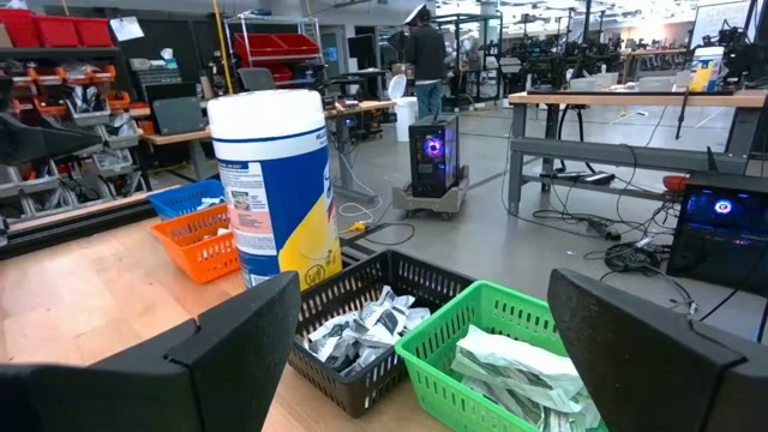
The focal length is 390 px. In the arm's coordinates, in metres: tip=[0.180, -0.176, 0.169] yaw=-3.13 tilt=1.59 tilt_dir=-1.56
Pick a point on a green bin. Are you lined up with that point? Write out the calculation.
Green bin: pixel (505, 312)
Where the gripper would land if lowered straight down: below the picture
Gap right in the picture ~ 0.078 m
Gap up in the picture ~ 0.175 m
Picture right, in the arm's axes = (cos(yaw), sin(yaw)) = (cos(-3.13), sin(-3.13)) = (-1.000, -0.012)
Picture up, in the arm's axes = (-sin(yaw), cos(yaw)) = (0.012, -1.000)
Move = gap right * picture right + gap up * picture up = 0.078 * (-1.000, -0.012) + 0.175 * (0.012, -1.000) = (-0.076, -0.176) m
Target = tip + move = (0.180, -0.176) + (-0.076, -0.176) = (0.104, -0.352) m
Distance to move = sqrt((-0.076)**2 + (-0.176)**2) = 0.192 m
Lined up (within 0.02 m)? 0.192 >= 0.02, so no
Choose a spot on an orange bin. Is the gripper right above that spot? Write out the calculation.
Orange bin: pixel (204, 257)
Where the gripper would land if lowered straight down: below the picture
Gap right in the picture ~ -0.228 m
Gap up in the picture ~ 0.306 m
Picture right, in the arm's axes = (cos(yaw), sin(yaw)) = (cos(-3.13), sin(-3.13)) = (-1.000, -0.012)
Picture up, in the arm's axes = (-sin(yaw), cos(yaw)) = (0.012, -1.000)
Move = gap right * picture right + gap up * picture up = -0.228 * (-1.000, -0.012) + 0.306 * (0.012, -1.000) = (0.232, -0.303) m
Target = tip + move = (0.180, -0.176) + (0.232, -0.303) = (0.412, -0.479) m
Distance to move = sqrt(0.232**2 + (-0.303)**2) = 0.382 m
Lined up (within 0.02 m)? 0.382 >= 0.02, so no
